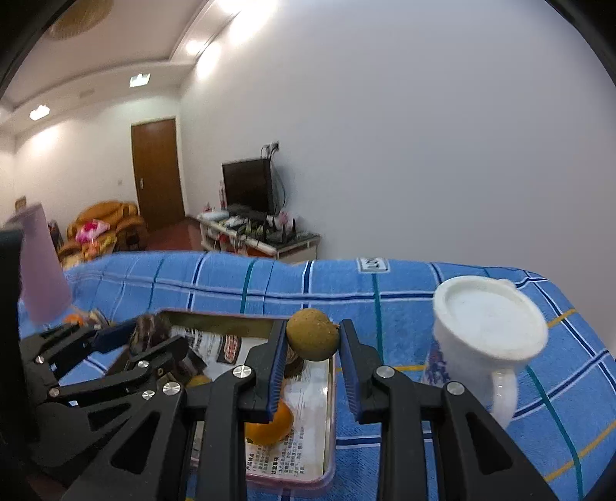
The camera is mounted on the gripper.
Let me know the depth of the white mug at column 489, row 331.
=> approx. 4.8 in
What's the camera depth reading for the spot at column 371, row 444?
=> approx. 5.5 in
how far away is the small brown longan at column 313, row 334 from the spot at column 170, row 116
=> approx. 192.9 in
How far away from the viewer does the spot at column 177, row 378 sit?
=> approx. 5.9 in
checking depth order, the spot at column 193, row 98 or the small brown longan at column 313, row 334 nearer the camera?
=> the small brown longan at column 313, row 334
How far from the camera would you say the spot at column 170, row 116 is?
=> approx. 124.7 in
